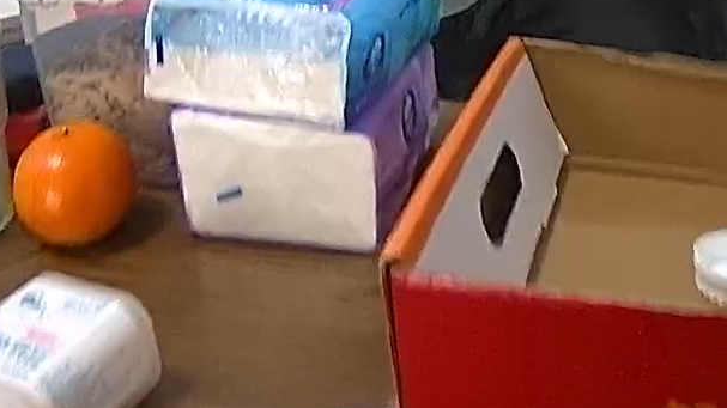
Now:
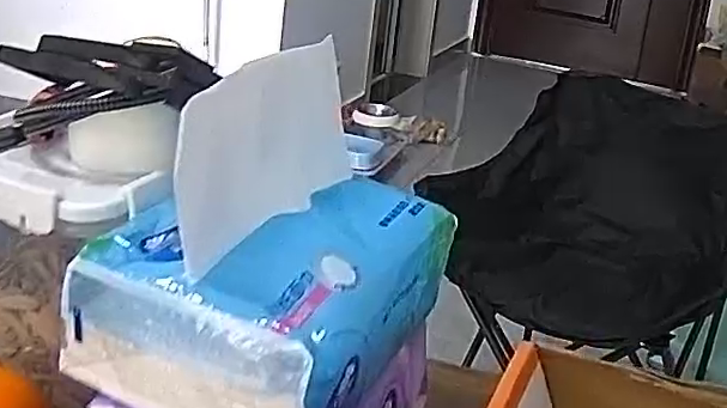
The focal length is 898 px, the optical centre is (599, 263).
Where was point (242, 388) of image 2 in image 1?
[298, 60]
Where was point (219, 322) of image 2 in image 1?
[276, 12]
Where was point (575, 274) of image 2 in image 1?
hidden
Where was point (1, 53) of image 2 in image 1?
out of view
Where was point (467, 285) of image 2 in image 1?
hidden
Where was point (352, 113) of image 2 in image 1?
out of view
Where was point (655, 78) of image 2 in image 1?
out of view
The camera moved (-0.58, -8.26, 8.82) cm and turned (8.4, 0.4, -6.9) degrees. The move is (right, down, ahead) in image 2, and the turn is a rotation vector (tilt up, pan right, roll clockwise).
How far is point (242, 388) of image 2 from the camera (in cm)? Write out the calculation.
In image 1: (298, 60)
Lens distortion: too large to triangulate
Depth ≈ 25.8 cm
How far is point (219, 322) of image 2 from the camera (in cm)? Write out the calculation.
In image 1: (276, 12)
Lens distortion: too large to triangulate
Depth ≈ 25.3 cm
